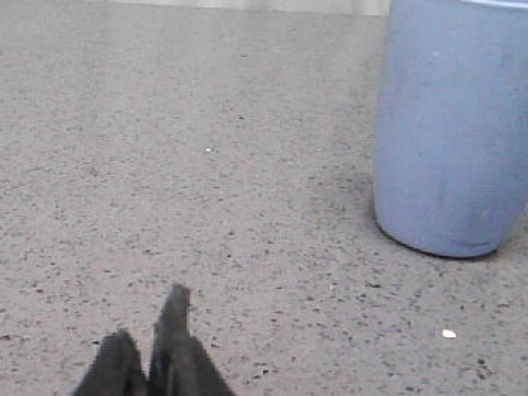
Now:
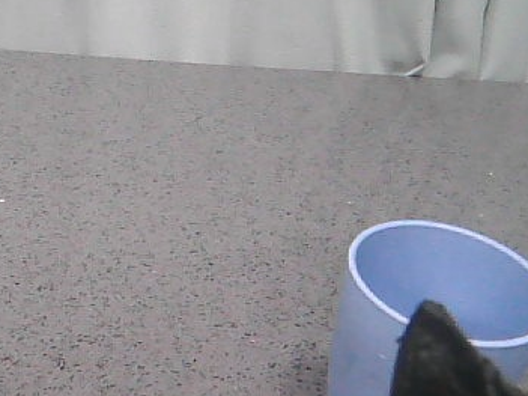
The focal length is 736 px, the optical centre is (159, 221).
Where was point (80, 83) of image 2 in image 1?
[102, 18]
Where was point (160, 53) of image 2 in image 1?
[179, 1]
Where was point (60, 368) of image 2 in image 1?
[92, 175]
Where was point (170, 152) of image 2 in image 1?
[194, 57]
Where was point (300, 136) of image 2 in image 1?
[323, 50]
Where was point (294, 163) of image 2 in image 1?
[319, 65]
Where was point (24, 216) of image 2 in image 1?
[50, 88]
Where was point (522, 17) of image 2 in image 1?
out of view
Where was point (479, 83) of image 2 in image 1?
hidden
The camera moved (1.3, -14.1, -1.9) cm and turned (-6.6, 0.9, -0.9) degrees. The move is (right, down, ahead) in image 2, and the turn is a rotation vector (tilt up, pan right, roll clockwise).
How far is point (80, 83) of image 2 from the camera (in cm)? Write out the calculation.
Match in image 1: (102, 18)
Lens distortion: small
Corrected for the turn = (102, 18) rotated by (6.6, -0.9, 0.9) degrees = (92, -78)
Parallax in y = -78 - 83 = -161 px
Pixels from centre = -78 - 221 = -299 px
Depth = (focal length * move down - pixels from centre * move ahead) / parallax = (736 * (-14.1) - (-299) * (-1.9)) / (-161) = (-10377.6 - 568.1) / (-161) = -10945.7 / (-161) = 68.0 cm
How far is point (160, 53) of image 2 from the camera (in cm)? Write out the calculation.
Match in image 1: (179, 1)
Lens distortion: small
Corrected for the turn = (179, 1) rotated by (6.6, -0.9, 0.9) degrees = (172, -95)
Parallax in y = -95 - 53 = -148 px
Pixels from centre = -95 - 221 = -316 px
Depth = (focal length * move down - pixels from centre * move ahead) / parallax = (736 * (-14.1) - (-316) * (-1.9)) / (-148) = (-10377.6 - 600.4) / (-148) = -10978 / (-148) = 74.2 cm
